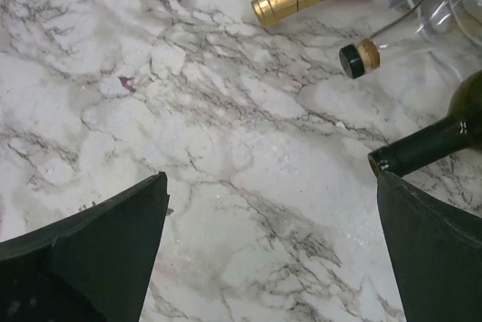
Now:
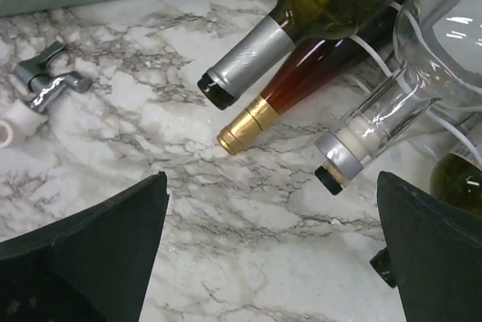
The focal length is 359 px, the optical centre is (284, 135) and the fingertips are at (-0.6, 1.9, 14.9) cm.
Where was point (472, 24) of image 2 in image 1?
out of view
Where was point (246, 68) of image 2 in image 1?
out of view
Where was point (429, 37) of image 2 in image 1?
out of view
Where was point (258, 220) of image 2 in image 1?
[263, 103]
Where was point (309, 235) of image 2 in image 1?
[310, 130]
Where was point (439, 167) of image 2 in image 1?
[464, 86]
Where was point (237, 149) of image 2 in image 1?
[269, 21]
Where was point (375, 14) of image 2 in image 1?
out of view
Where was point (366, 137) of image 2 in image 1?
out of view
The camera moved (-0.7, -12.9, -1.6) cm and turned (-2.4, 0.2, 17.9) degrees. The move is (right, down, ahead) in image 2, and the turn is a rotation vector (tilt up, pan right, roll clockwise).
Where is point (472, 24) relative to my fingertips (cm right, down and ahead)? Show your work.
Same point in image 1: out of view, so can't triangulate
Depth ≈ 19.9 cm
Right of the camera = (x − centre x) × depth / focal length = (472 − 284) × 19.9 / 359 = 10.4 cm
Down from the camera = (y − centre y) × depth / focal length = (24 − 135) × 19.9 / 359 = -6.2 cm
Offset = (right, down, depth) − fingertips = (10.4, -6.2, 19.9) − (-0.6, 1.9, 14.9) = (11.0, -8.1, 5.0) cm
Between the fingers? no
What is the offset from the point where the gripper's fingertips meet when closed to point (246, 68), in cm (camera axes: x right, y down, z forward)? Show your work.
Same point in image 1: out of view, so can't triangulate
Depth ≈ 24.0 cm
Right of the camera = (x − centre x) × depth / focal length = (246 − 284) × 24.0 / 359 = -2.5 cm
Down from the camera = (y − centre y) × depth / focal length = (68 − 135) × 24.0 / 359 = -4.5 cm
Offset = (right, down, depth) − fingertips = (-2.5, -4.5, 24.0) − (-0.6, 1.9, 14.9) = (-1.9, -6.4, 9.1) cm
Between the fingers? no
